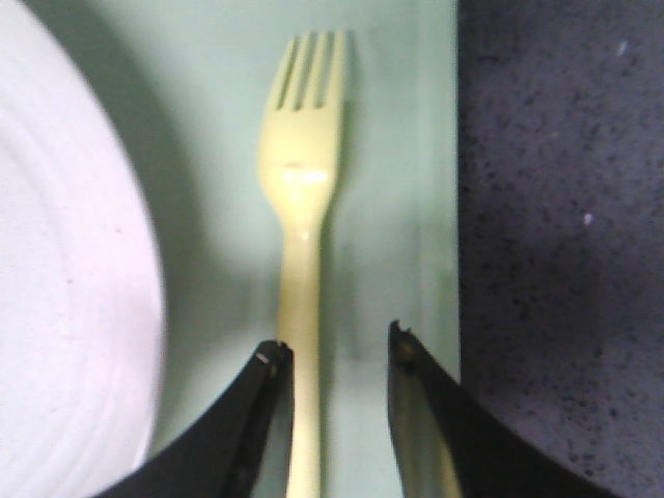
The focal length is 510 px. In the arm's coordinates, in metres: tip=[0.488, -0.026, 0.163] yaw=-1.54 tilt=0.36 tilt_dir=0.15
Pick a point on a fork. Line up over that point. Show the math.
Fork: pixel (301, 132)
Going straight down, the gripper lands at: (347, 336)
Error right in the picture ≈ -0.012 m
Error up in the picture ≈ 0.063 m
Picture right, in the arm's axes = (cos(yaw), sin(yaw)) = (cos(-1.54), sin(-1.54)) = (0.031, -1.000)
Picture up, in the arm's axes = (-sin(yaw), cos(yaw)) = (1.000, 0.031)
Move = error right × picture right + error up × picture up = -0.012 × (0.031, -1.000) + 0.063 × (1.000, 0.031) = (0.063, 0.014) m
Target = tip + move = (0.488, -0.026) + (0.063, 0.014) = (0.551, -0.012) m
Length of the move = √(0.063² + 0.014²) = 0.065 m
Lined up already (within 0.02 m)? 0.065 ≥ 0.02, so no
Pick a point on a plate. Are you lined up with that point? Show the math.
Plate: pixel (81, 310)
Going straight down, the gripper lands at: (347, 336)
Error right in the picture ≈ -0.084 m
Error up in the picture ≈ 0.012 m
Picture right, in the arm's axes = (cos(yaw), sin(yaw)) = (cos(-1.54), sin(-1.54)) = (0.031, -1.000)
Picture up, in the arm's axes = (-sin(yaw), cos(yaw)) = (1.000, 0.031)
Move = error right × picture right + error up × picture up = -0.084 × (0.031, -1.000) + 0.012 × (1.000, 0.031) = (0.009, 0.084) m
Target = tip + move = (0.488, -0.026) + (0.009, 0.084) = (0.497, 0.058) m
Length of the move = √(0.009² + 0.084²) = 0.084 m
Lined up (within 0.02 m)? 0.084 ≥ 0.02, so no
